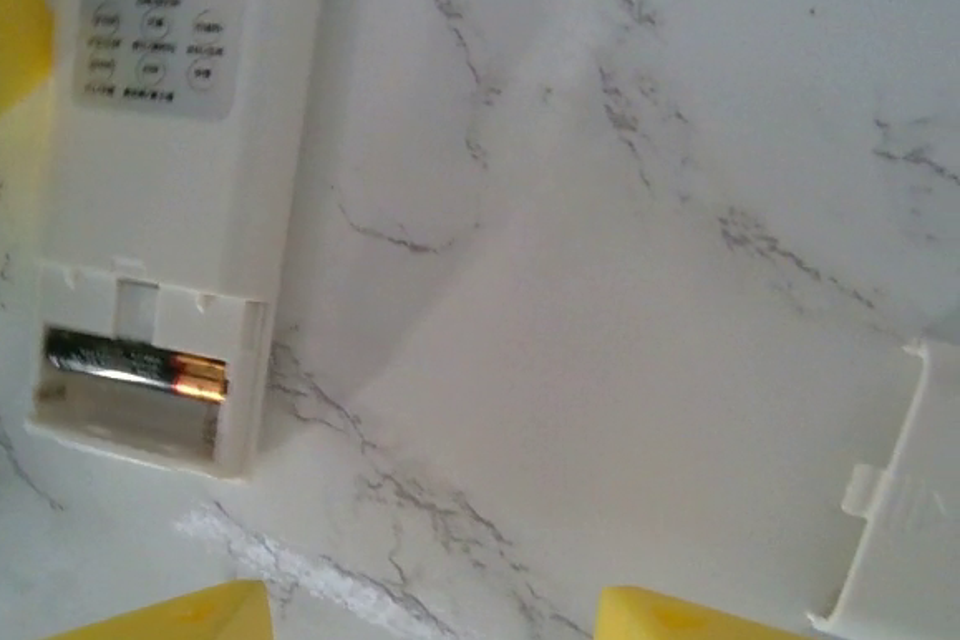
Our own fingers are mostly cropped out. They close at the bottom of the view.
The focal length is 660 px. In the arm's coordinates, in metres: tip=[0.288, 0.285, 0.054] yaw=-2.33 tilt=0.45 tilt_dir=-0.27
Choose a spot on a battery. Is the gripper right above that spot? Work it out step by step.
Battery: pixel (188, 375)
Spot straight below the gripper: (480, 531)
Gap right in the image: about -0.057 m
Gap up in the image: about 0.033 m
Image right, in the arm's axes = (cos(yaw), sin(yaw)) = (cos(-2.33), sin(-2.33)) = (-0.688, -0.725)
Image up, in the arm's axes = (-sin(yaw), cos(yaw)) = (0.725, -0.688)
Move = gap right * image right + gap up * image up = -0.057 * (-0.688, -0.725) + 0.033 * (0.725, -0.688) = (0.063, 0.019) m
Target = tip + move = (0.288, 0.285) + (0.063, 0.019) = (0.351, 0.304) m
Length of the move = sqrt(0.063^2 + 0.019^2) = 0.066 m
Lined up (within 0.02 m)? 0.066 >= 0.02, so no
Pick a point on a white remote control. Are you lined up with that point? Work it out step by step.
White remote control: pixel (184, 55)
Spot straight below the gripper: (480, 531)
Gap right in the image: about -0.052 m
Gap up in the image: about 0.094 m
Image right, in the arm's axes = (cos(yaw), sin(yaw)) = (cos(-2.33), sin(-2.33)) = (-0.688, -0.725)
Image up, in the arm's axes = (-sin(yaw), cos(yaw)) = (0.725, -0.688)
Move = gap right * image right + gap up * image up = -0.052 * (-0.688, -0.725) + 0.094 * (0.725, -0.688) = (0.104, -0.027) m
Target = tip + move = (0.288, 0.285) + (0.104, -0.027) = (0.392, 0.258) m
Length of the move = sqrt(0.104^2 + (-0.027)^2) = 0.107 m
Lined up (within 0.02 m)? 0.107 >= 0.02, so no
